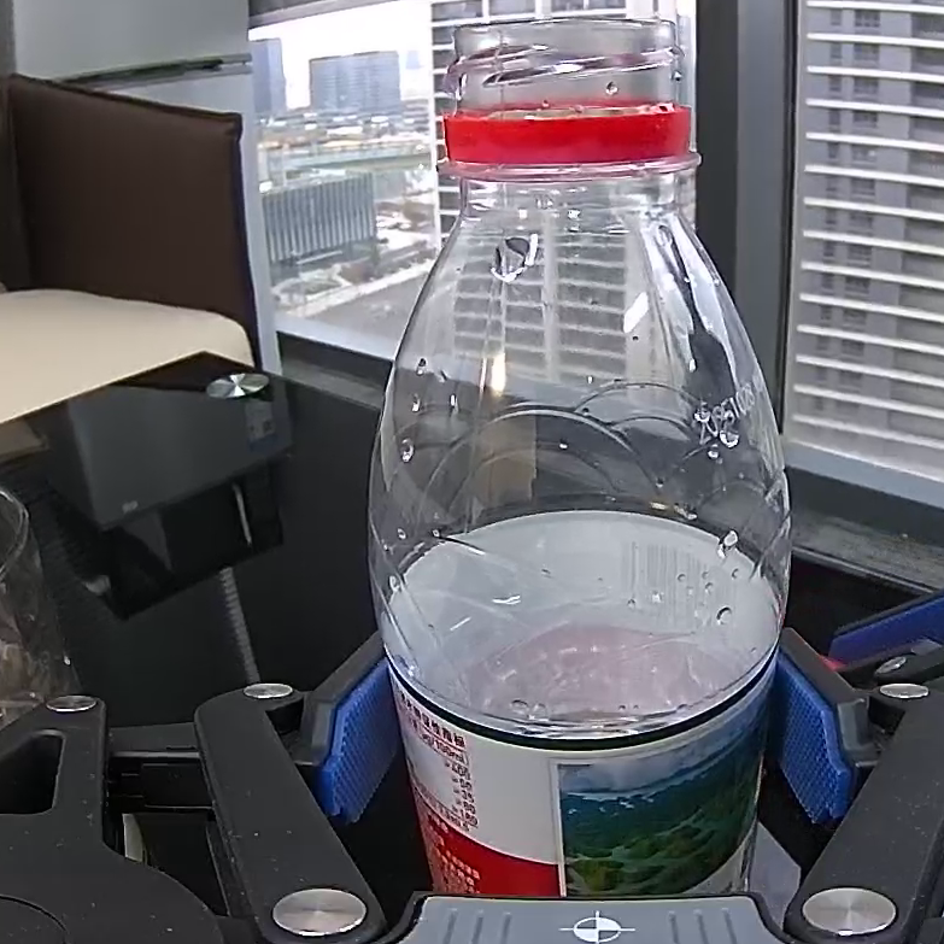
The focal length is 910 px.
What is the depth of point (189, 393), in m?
0.518
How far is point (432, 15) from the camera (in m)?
1.359
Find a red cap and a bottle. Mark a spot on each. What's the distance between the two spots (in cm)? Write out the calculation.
Red cap: at (601, 133), depth ≈ 10.0 cm
Bottle: at (580, 508), depth ≈ 10.5 cm
Offset across the image ≈ 4.3 cm
Depth offset = 10.5 − 10.0 = 0.5 cm
Straight-line distance = √(offset across the image² + depth offset²) = √(4.3² + 0.5²) = 4.3 cm
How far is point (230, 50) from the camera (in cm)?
149.7
